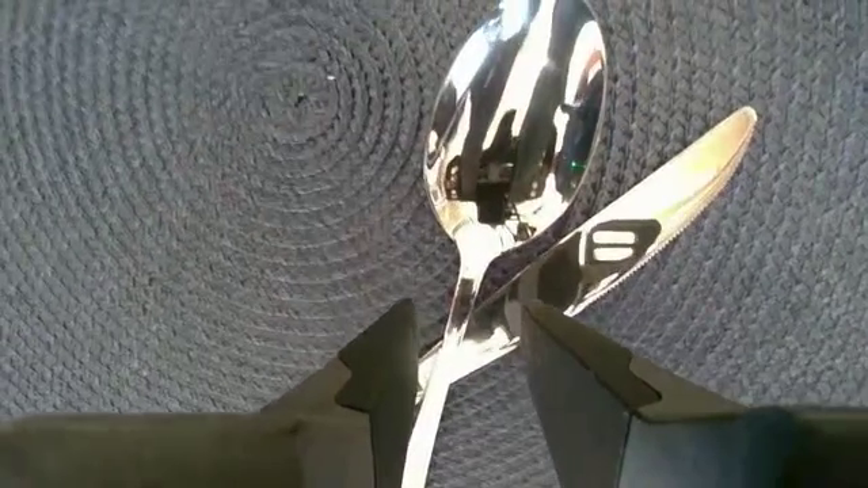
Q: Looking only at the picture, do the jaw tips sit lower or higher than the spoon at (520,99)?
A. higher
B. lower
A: B. lower
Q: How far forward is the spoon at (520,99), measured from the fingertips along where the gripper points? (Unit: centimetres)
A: 2.6 cm
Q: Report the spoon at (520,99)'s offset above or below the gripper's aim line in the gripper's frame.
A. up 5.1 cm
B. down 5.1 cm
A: A. up 5.1 cm
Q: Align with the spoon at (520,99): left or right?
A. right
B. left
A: A. right
